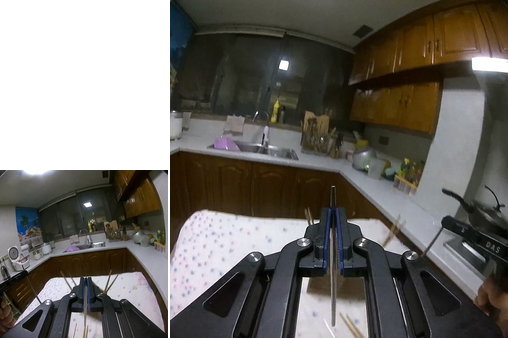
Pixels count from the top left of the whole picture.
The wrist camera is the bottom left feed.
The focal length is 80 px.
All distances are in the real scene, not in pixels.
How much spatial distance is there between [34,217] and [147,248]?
9.025ft

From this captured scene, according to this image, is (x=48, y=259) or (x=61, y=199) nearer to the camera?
(x=48, y=259)

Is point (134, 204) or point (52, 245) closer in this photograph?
point (134, 204)

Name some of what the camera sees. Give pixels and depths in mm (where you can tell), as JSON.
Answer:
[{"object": "metal utensil handle", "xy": [85, 312]}, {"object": "dotted bench", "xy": [128, 292], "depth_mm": 368}]

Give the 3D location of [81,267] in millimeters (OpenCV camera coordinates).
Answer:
(-49, 247, 1445)

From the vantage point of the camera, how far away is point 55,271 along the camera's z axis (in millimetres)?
1610

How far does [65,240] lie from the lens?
1.97m

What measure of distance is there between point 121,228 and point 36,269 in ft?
5.67

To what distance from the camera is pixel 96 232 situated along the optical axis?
169.8 centimetres

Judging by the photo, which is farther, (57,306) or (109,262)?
(109,262)

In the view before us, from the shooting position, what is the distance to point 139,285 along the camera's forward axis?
1.253 feet

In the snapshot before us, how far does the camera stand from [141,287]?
0.36m

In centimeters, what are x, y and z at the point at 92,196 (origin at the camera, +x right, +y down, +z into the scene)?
(20.4, -145.6, 161.5)

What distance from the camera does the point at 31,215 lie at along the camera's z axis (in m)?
1.75

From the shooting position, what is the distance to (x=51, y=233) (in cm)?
218.5

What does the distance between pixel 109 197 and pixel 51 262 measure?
6.603 ft

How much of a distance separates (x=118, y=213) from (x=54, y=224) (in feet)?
5.67

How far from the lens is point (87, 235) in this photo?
1.76 meters
